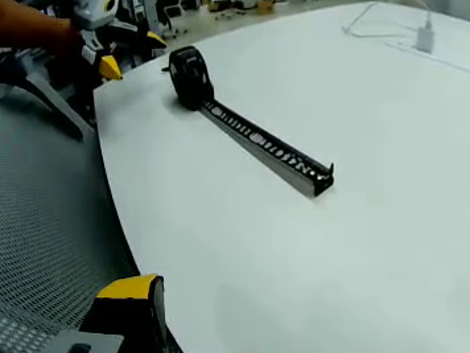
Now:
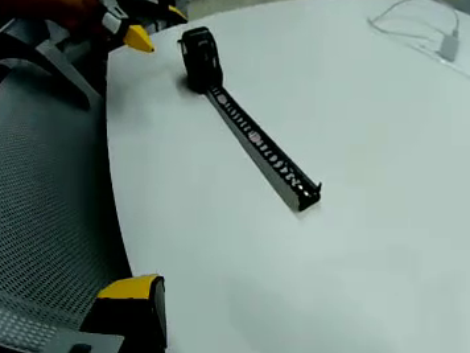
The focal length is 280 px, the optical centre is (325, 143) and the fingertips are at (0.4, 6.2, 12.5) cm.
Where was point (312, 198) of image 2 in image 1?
[326, 181]
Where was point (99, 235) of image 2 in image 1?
[104, 246]
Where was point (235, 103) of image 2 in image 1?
[231, 112]
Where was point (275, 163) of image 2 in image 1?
[282, 156]
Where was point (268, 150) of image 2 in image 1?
[273, 146]
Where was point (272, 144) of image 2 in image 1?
[276, 141]
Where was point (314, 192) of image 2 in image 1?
[327, 175]
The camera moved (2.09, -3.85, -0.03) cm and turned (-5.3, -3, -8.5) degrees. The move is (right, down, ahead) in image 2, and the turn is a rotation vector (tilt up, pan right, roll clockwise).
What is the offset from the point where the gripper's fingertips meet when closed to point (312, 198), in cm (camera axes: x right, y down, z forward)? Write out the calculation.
In image 1: (326, 181)
Lens distortion: small
Corrected for the turn = (326, 181) rotated by (5.3, 3, 8.5) degrees = (337, 156)
Parallax in y = 156 − 198 = -42 px
Pixels from centre = 156 − 143 = 13 px
Depth = (focal length × move down − pixels from centre × move ahead) / parallax = (280 × (-3.85) − 13 × (-0.03)) / (-42) = (-1078 − (-0.39)) / (-42) = -1077.61 / (-42) = 25.7 cm
Right of the camera = (x − centre x) × depth / focal length = (312 − 325) × 25.7 / 280 = -1.2 cm
Down from the camera = (y − centre y) × depth / focal length = (198 − 143) × 25.7 / 280 = 5.0 cm
Offset = (right, down, depth) − fingertips = (-1.2, 5.0, 25.7) − (0.4, 6.2, 12.5) = (-1.6, -1.2, 13.2) cm
Is that point where the fingertips would close? no
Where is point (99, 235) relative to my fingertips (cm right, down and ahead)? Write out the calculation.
In image 1: (104, 246)
Lens distortion: too large to triangulate
Estimated depth ≈ 20.8 cm
Right of the camera ≈ -23.3 cm
Down from the camera ≈ 9.5 cm
Offset = (right, down, depth) − fingertips = (-23.3, 9.5, 20.8) − (0.4, 6.2, 12.5) = (-23.7, 3.3, 8.3) cm
Is that point where the fingertips would close? no
